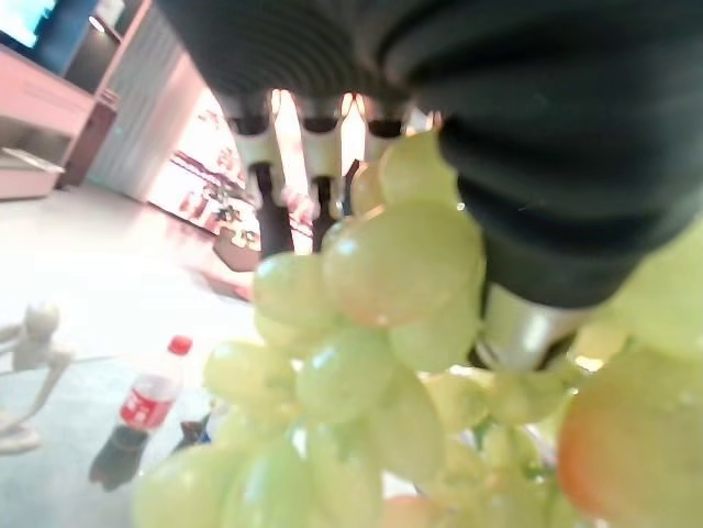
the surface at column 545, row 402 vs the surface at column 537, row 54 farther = surface at column 545, row 402
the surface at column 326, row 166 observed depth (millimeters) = 128
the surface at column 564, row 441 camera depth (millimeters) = 77
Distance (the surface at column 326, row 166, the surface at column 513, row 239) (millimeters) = 92
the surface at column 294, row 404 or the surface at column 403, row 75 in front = surface at column 403, row 75
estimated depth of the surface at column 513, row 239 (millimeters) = 52
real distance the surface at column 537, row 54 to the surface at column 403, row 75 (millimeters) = 23
